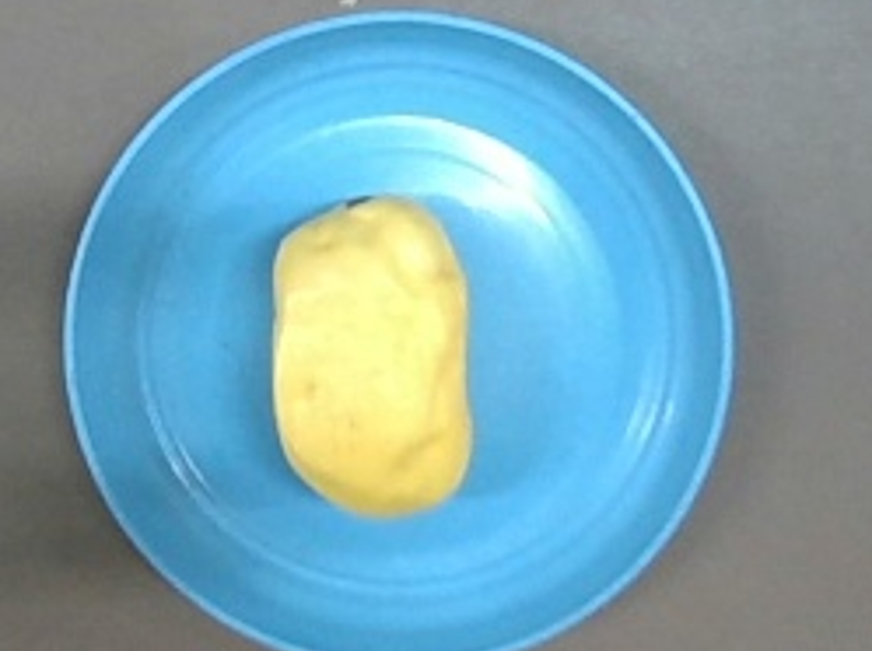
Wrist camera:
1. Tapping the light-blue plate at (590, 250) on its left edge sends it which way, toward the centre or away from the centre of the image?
away from the centre
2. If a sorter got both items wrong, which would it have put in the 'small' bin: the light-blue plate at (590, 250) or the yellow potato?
the light-blue plate
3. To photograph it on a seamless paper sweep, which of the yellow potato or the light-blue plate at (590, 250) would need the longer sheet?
the light-blue plate
